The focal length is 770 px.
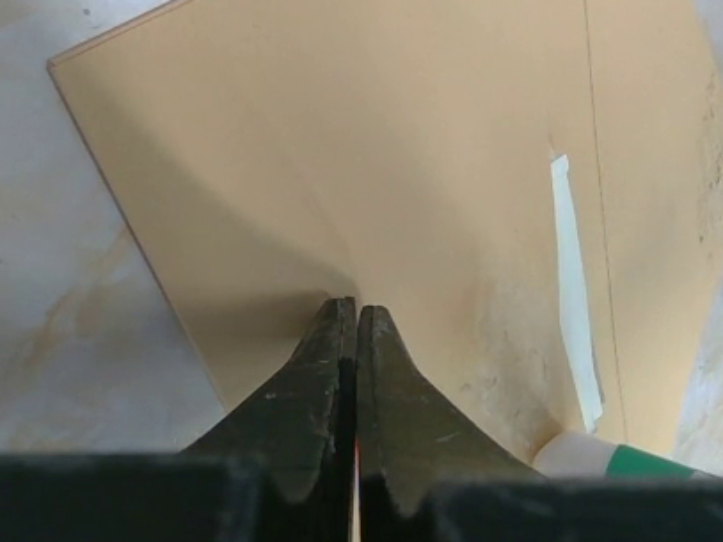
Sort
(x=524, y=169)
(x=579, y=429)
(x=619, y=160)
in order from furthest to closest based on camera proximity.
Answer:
(x=579, y=429)
(x=619, y=160)
(x=524, y=169)

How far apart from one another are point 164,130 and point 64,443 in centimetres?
5.3

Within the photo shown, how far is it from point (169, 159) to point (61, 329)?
0.031 m

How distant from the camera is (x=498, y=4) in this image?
0.150 m

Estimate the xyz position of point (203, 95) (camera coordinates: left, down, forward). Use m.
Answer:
(0.025, -0.027, 0.118)

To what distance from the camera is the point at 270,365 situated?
14.6cm

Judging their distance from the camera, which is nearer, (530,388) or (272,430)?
(272,430)

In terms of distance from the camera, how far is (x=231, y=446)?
0.266 feet

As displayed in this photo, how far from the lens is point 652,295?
0.235m

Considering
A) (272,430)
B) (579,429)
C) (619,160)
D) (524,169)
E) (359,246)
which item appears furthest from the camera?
(579,429)

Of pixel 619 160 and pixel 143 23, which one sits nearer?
pixel 143 23

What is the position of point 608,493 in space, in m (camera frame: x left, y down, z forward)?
(-0.011, 0.009, 0.033)

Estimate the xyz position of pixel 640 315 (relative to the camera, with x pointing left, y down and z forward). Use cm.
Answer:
(-8.4, 1.3, 23.4)

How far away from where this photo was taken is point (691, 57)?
20.1cm

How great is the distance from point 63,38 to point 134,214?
0.093ft

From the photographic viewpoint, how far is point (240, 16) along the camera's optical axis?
0.117 metres

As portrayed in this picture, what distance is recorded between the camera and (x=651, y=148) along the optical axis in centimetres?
20.4

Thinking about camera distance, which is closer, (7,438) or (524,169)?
(7,438)

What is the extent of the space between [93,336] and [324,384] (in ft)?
0.142

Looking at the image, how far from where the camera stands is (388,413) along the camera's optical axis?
91 mm

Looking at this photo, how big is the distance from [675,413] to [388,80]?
0.194 m

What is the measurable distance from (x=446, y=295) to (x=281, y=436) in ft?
0.306

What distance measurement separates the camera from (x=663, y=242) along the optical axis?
22.8cm
